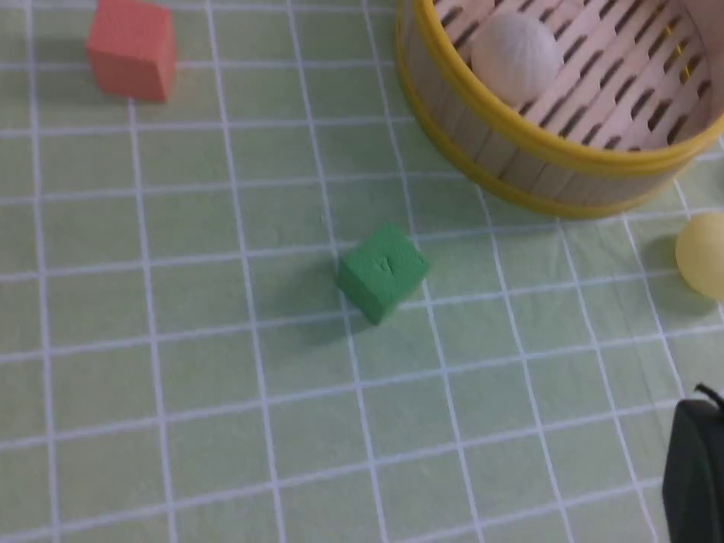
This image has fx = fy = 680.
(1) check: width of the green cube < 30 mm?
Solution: No.
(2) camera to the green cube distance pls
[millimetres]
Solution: Approx. 353 mm.
